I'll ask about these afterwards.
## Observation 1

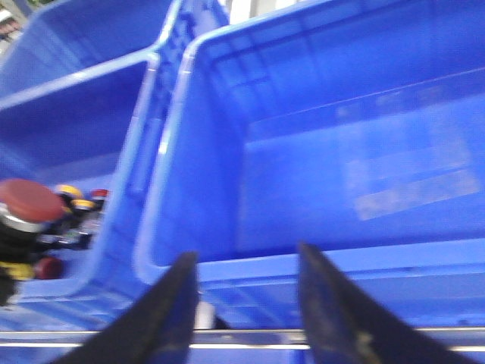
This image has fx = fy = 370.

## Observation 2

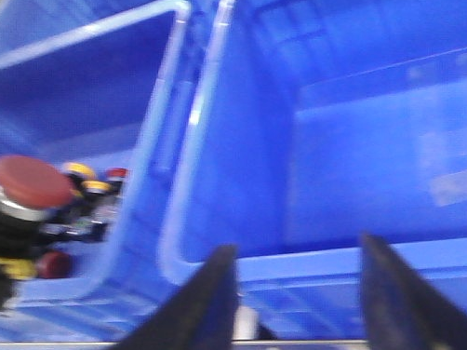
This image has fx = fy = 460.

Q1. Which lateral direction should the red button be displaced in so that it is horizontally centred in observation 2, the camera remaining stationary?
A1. right

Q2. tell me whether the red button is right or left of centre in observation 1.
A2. left

